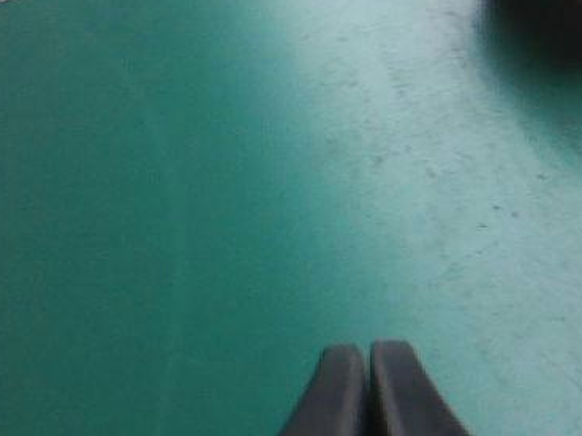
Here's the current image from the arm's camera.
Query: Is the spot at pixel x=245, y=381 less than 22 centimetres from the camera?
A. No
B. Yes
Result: A
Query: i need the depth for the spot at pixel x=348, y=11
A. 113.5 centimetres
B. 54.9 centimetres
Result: B
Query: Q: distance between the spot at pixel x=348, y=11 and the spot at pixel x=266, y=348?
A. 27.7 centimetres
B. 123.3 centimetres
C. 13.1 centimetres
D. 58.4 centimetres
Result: A
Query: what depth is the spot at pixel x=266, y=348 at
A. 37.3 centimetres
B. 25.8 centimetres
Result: A
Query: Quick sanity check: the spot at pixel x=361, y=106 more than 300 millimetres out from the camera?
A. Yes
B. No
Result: A
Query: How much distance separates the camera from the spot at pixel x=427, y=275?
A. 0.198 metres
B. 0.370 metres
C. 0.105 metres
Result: B
